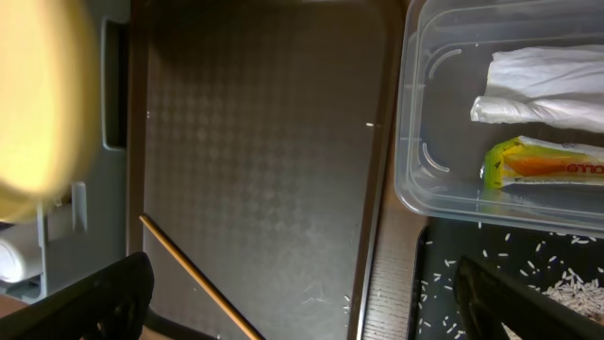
(1) Pixel (x=407, y=197) — depth? I need it in centimetres. Roughly is fine. Reply in plain English.
Solution: Pixel (x=407, y=197) has a depth from the camera of 27 centimetres.
(2) Find the depth of pixel (x=126, y=268). I need it in centimetres. Roughly is fine. Reply in plain English.
Solution: The estimated depth of pixel (x=126, y=268) from the camera is 9 centimetres.
(3) Please tell me the depth of pixel (x=339, y=49) as seen from the camera. I need it in centimetres. Roughly is fine. Reply in plain English.
Solution: The camera is separated from pixel (x=339, y=49) by 28 centimetres.
(4) Report the depth value at pixel (x=340, y=118). I need it in centimetres. Roughly is fine. Reply in plain English.
Solution: Pixel (x=340, y=118) has a depth from the camera of 29 centimetres.
(5) what is distance of pixel (x=496, y=318) to the camera
I need it in centimetres. Roughly is fine. Reply in plain English.
Solution: From where the picture was taken, pixel (x=496, y=318) is about 7 centimetres away.
(6) What's the camera's distance to pixel (x=433, y=118)? I need it in centimetres. Roughly is fine. Reply in plain English.
Solution: Relative to the camera, pixel (x=433, y=118) sits at a depth of 26 centimetres.
